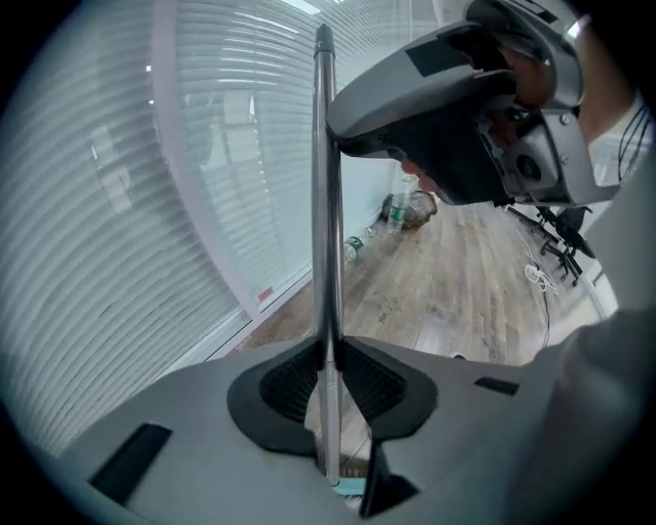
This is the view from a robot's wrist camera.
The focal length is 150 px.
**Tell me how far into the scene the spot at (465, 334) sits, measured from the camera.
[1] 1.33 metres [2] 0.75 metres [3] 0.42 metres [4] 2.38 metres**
3

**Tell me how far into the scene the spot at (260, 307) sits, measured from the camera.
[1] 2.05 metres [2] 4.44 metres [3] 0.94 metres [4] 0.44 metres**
4

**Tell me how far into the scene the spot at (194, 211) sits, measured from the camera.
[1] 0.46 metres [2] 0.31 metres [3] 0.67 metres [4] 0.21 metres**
4

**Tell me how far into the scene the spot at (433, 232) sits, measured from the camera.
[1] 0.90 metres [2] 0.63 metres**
1

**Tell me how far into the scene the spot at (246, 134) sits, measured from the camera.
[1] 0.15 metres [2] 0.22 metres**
2

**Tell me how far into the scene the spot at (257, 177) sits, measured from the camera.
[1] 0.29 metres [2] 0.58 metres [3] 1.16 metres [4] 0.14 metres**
1

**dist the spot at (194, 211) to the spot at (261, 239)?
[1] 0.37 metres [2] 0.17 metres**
2

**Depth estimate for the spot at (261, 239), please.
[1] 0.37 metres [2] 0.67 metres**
1

